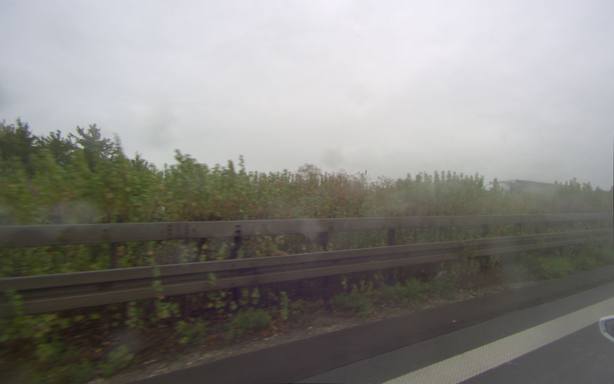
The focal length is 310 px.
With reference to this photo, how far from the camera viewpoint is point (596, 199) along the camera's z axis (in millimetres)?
9043

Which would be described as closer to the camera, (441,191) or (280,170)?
(280,170)

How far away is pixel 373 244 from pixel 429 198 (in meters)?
1.44

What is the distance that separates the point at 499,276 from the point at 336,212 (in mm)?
3688

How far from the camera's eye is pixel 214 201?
12.4 feet

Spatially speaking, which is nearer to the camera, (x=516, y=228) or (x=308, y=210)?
(x=308, y=210)

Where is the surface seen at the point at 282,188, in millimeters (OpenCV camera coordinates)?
(-383, -80, 4481)

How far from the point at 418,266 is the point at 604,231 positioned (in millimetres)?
7790

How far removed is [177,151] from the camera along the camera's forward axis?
3.58 metres

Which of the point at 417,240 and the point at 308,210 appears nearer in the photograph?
the point at 308,210

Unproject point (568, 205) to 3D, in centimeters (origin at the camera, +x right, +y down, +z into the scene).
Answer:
(708, 30, 862)

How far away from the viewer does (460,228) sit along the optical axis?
6199mm

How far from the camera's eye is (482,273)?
19.4ft

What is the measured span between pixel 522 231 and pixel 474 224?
1.15 m

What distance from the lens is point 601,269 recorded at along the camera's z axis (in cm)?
752

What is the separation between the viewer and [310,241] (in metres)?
4.53

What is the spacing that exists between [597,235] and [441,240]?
6397 millimetres

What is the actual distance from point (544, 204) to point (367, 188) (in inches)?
191

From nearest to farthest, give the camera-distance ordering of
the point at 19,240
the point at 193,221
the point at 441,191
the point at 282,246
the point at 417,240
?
1. the point at 19,240
2. the point at 193,221
3. the point at 282,246
4. the point at 417,240
5. the point at 441,191

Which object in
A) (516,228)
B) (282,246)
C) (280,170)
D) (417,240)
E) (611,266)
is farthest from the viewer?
(611,266)

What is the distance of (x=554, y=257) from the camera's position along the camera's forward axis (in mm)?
6876

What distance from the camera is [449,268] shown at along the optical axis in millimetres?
5414

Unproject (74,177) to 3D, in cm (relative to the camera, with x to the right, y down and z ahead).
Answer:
(-2115, -147, 2836)
